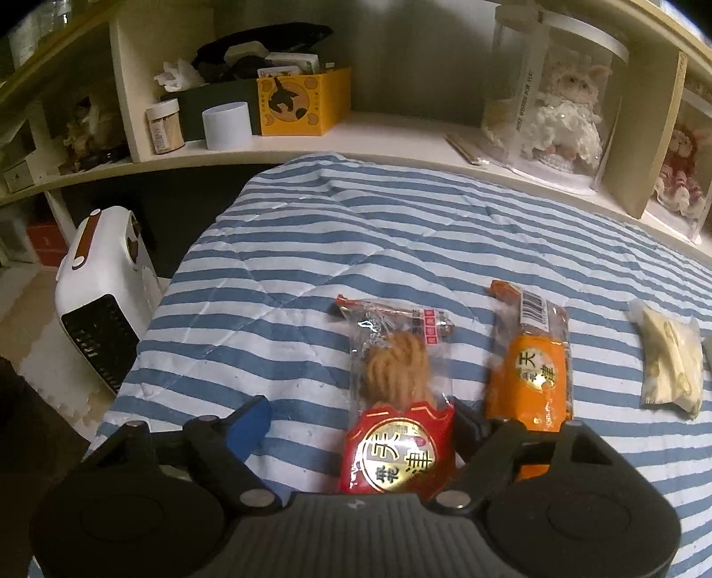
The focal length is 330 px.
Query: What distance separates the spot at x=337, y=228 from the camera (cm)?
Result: I'd say 23.8 centimetres.
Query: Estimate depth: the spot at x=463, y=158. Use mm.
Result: 352 millimetres or so.
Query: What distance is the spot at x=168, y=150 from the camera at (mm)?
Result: About 393 millimetres from the camera.
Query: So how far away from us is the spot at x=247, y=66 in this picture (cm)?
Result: The depth is 35.7 centimetres.
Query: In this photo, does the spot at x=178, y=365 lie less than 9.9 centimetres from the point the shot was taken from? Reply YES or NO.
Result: NO
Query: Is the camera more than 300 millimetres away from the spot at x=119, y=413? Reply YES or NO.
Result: NO
